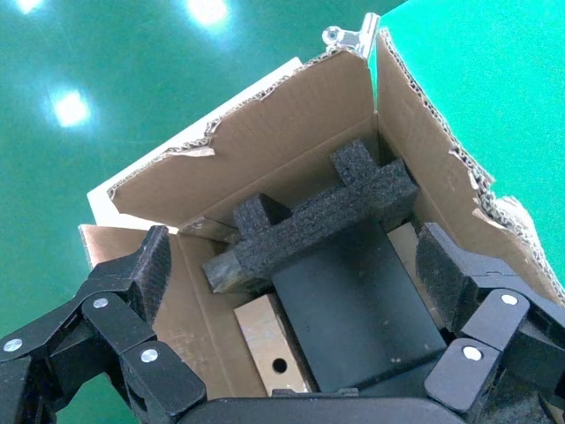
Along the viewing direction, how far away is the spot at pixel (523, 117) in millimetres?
443
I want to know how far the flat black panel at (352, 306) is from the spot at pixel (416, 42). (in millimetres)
334
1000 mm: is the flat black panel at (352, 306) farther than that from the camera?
No.
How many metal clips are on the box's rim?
one
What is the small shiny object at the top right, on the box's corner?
a metal clip
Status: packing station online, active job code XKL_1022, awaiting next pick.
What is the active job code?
The active job code is XKL_1022.
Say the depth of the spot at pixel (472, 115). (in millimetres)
456
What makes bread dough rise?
yeast
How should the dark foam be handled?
grip it gently to avoid tearing it
